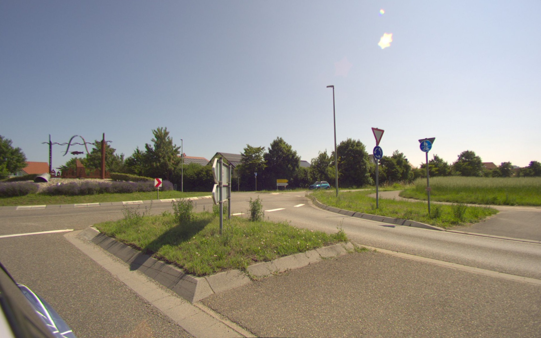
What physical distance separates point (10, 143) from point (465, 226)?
193ft

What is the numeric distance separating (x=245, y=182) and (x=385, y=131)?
3882cm

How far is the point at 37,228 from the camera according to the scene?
7572 millimetres

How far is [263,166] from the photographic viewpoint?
151 feet

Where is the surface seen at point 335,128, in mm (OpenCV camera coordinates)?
(5059, -2797, 20516)

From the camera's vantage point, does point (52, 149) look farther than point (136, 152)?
No

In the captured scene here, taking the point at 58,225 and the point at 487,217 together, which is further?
the point at 487,217

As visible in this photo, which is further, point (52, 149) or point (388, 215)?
point (52, 149)

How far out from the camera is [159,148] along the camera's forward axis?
154 ft

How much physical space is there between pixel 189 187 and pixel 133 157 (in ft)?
36.1

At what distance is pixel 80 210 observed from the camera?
38.8 feet

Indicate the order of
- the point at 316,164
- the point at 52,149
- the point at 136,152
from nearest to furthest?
1. the point at 52,149
2. the point at 136,152
3. the point at 316,164

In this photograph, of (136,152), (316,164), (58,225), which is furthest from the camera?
(316,164)

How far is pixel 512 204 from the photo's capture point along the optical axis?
1514cm

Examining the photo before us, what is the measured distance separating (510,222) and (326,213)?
6.08 metres

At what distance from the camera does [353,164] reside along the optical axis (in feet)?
197

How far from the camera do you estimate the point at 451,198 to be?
18274 mm

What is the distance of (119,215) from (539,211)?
56.4ft

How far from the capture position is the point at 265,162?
47283 mm

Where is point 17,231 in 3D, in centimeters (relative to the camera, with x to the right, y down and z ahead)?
(-623, 155, 704)

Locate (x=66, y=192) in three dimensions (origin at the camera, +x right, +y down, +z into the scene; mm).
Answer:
(-11276, 1326, 15869)

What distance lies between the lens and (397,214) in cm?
1022

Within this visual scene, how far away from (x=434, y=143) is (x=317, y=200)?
841cm
